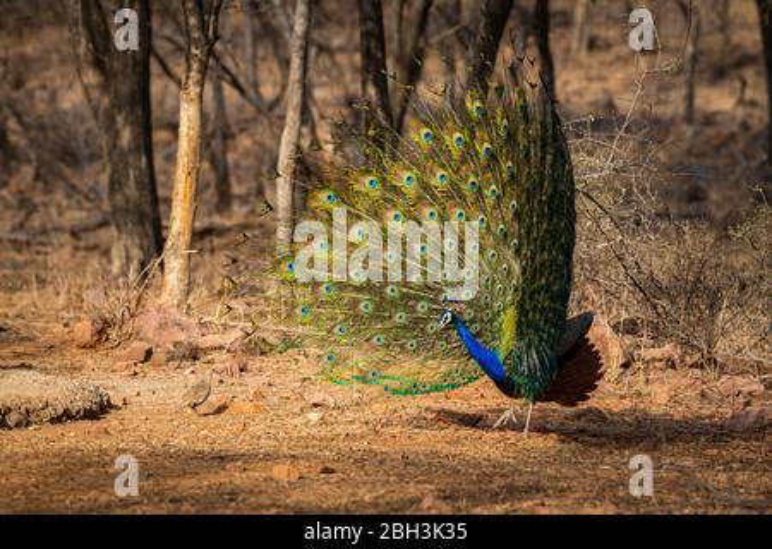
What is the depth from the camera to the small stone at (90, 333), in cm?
1125.0
